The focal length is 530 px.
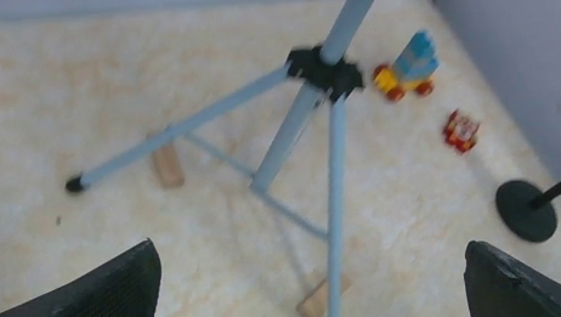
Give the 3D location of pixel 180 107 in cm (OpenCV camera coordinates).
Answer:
(-13.3, -6.7, 71.7)

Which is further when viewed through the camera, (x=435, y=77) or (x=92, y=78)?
(x=435, y=77)

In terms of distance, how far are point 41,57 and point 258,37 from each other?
1.017ft

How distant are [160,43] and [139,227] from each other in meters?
0.29

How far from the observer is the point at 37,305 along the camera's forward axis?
3.90 inches

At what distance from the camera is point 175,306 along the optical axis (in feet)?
1.88

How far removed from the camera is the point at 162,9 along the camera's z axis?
80.0 cm

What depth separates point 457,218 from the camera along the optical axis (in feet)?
2.50

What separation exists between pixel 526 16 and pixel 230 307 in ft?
2.43

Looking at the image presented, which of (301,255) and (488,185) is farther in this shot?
(488,185)

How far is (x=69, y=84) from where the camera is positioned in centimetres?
68.1

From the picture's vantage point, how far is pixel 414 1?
40.19 inches

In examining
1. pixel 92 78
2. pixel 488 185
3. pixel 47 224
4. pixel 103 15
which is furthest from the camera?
pixel 488 185

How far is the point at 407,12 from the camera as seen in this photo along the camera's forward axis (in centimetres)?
99.3

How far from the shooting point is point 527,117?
968 mm

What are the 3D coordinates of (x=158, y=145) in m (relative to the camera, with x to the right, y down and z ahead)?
(-0.125, -0.013, 0.550)

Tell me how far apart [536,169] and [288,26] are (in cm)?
48.6

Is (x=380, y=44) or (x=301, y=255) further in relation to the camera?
(x=380, y=44)

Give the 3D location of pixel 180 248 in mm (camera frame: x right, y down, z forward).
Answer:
(-115, 105, 611)

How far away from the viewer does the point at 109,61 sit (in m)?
0.72

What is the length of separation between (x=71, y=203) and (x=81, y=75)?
0.603 ft

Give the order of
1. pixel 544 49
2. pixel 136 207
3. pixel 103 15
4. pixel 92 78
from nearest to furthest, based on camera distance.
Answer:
pixel 136 207
pixel 92 78
pixel 103 15
pixel 544 49

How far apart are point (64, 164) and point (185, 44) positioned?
25.7cm
